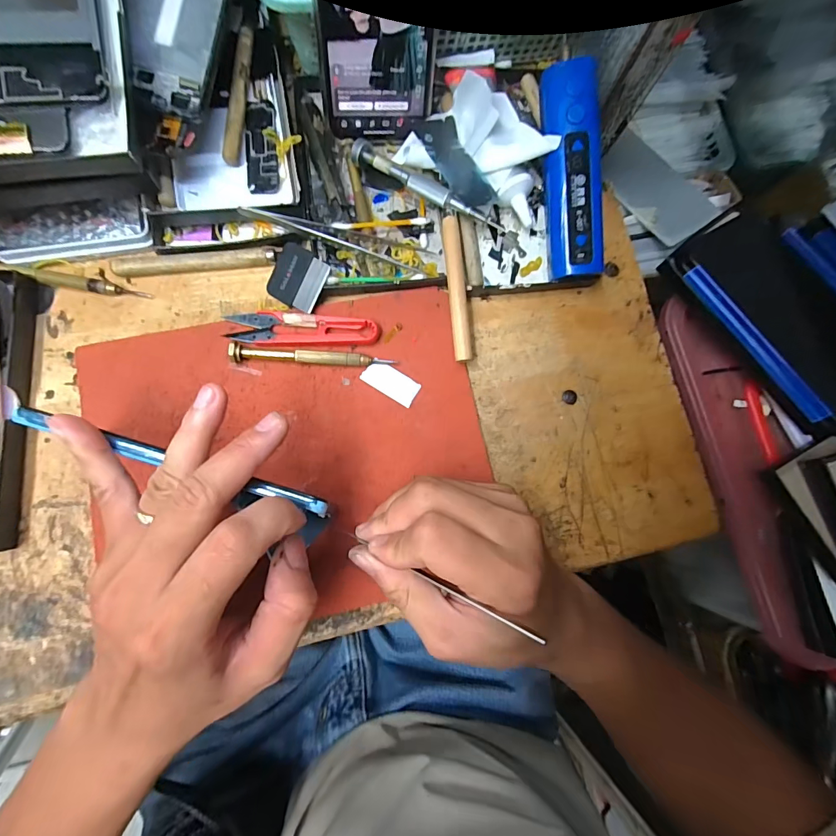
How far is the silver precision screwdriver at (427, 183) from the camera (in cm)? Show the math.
Edges: (351, 146), (504, 233)
True size across the view ≈ 11.9 cm
Apparent size = √((504 − 351)² + (233 − 146)²) = 176 px
Focal length ≈ 420 px
Distance from the camera = focal length × true size ÷ apparent size = 420 × 11.9 ÷ 176 = 28.4 cm
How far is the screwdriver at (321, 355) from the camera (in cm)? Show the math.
Edges: (227, 351), (394, 364)
True size across the view ≈ 11.2 cm
Apparent size = √((394 − 227)² + (364 − 351)²) = 168 px
Distance from the camera = focal length × true size ÷ apparent size = 420 × 11.2 ÷ 168 = 28.0 cm
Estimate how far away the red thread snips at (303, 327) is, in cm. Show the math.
Edges: (227, 334), (380, 334)
True size across the view ≈ 10.3 cm
Apparent size = 380 − 227 = 153 px
Distance from the camera = focal length × true size ÷ apparent size = 420 × 10.3 ÷ 153 = 28.3 cm
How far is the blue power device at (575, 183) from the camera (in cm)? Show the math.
Edges: (568, 59), (576, 278)
True size across the view ≈ 14.3 cm
Apparent size = √((576 − 568)² + (278 − 59)²) = 219 px
Distance from the camera = focal length × true size ÷ apparent size = 420 × 14.3 ÷ 219 = 27.4 cm
